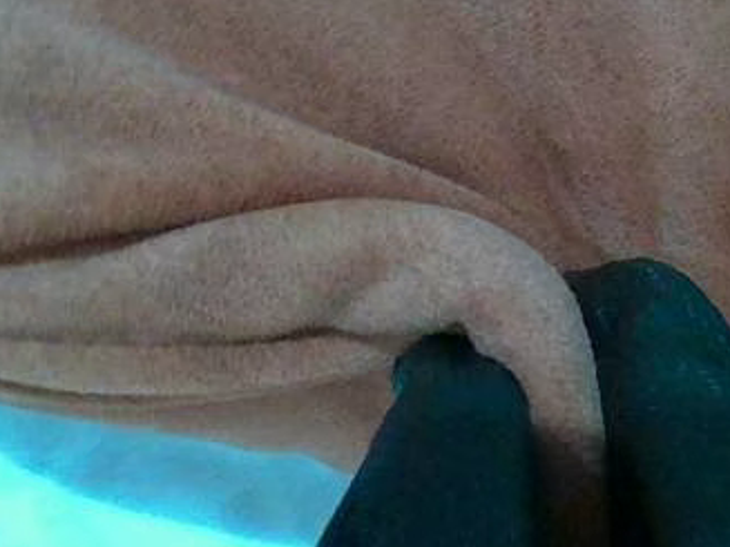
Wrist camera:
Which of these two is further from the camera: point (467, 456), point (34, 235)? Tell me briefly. Looking at point (467, 456) and point (34, 235), the one further back is point (34, 235).
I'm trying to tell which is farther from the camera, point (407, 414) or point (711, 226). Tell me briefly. Given point (407, 414) and point (711, 226), the farther one from the lens is point (711, 226).
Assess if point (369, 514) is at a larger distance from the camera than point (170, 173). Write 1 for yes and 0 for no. 0
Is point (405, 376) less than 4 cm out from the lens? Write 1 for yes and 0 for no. 0
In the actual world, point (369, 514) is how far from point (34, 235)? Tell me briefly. The actual distance between point (369, 514) and point (34, 235) is close to 4.6 cm.
